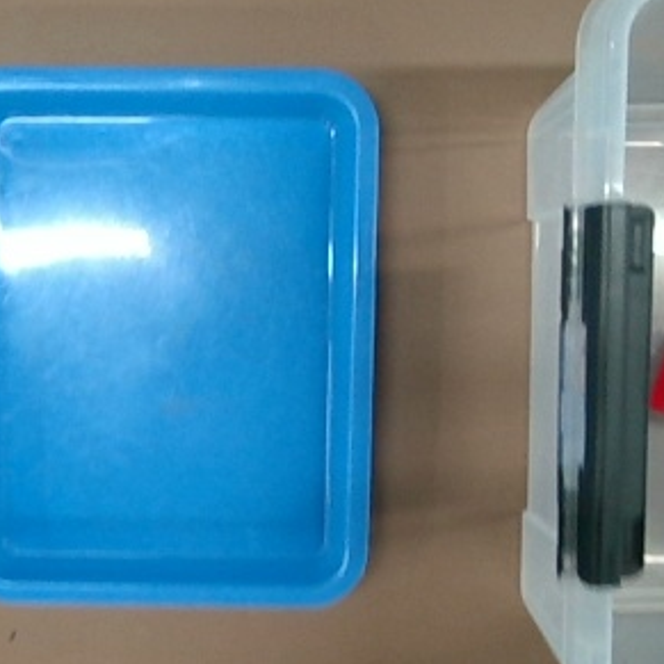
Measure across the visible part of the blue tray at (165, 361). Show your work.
Real size ≈ 33.2 cm
Edges: (162, 69), (162, 603)
Size in the image = 603 − 69 = 534 px
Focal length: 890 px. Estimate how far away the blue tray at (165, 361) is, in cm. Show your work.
Depth = focal length × real size / size in the image = 890 × 33.2 / 534 = 55.3 cm
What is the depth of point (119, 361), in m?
0.575
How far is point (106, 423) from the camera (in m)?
0.580
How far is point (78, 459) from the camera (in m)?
0.583
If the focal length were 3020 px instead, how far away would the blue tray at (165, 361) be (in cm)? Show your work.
Depth = focal length × real size / size in the image = 3020 × 33.2 / 534 = 187.8 cm
